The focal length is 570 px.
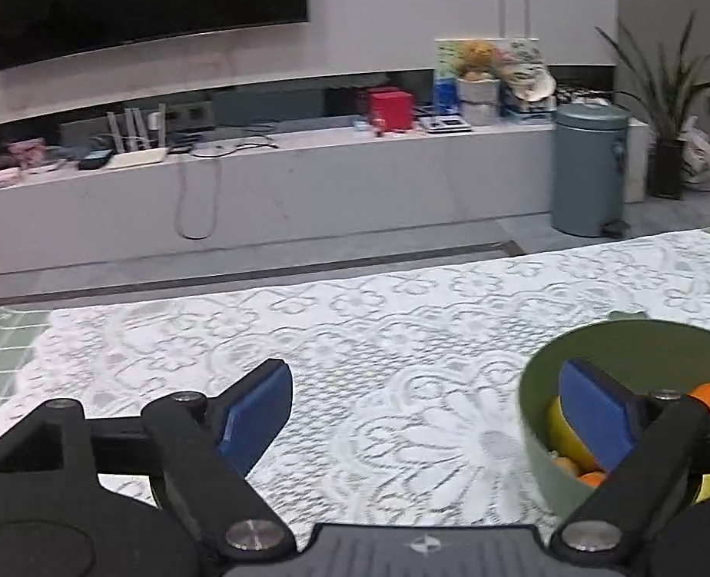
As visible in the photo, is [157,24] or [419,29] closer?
[157,24]

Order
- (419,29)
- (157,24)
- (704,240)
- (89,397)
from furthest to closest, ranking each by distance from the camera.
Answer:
(419,29) > (157,24) > (704,240) > (89,397)

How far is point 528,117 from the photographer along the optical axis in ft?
6.158

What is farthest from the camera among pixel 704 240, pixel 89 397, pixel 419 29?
pixel 419 29

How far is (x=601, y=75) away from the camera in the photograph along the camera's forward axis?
77.97 inches

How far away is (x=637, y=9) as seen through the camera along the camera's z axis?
1.847 m

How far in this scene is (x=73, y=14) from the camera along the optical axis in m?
1.595

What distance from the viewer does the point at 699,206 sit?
1880 millimetres

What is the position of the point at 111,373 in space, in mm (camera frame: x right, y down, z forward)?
(-245, 88, 534)

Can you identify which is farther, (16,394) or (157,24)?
(157,24)

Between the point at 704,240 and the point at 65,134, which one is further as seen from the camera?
the point at 65,134

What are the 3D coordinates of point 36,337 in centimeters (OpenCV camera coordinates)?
(-37.7, 6.5, 60.1)

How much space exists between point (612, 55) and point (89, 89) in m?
1.972

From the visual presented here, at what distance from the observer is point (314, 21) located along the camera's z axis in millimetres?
1786

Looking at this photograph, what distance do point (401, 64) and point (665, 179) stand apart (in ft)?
3.633

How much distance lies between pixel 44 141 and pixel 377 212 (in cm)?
128.4

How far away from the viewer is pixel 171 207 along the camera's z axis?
1757mm

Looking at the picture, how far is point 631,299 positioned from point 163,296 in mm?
1332

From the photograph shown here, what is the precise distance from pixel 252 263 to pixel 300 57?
2.361 feet

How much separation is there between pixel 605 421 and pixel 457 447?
0.317 meters

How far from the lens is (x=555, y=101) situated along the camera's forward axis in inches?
74.68

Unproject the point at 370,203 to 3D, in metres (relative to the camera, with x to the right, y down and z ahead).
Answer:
(0.049, -0.270, 1.828)

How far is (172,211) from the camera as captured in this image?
176.5 cm
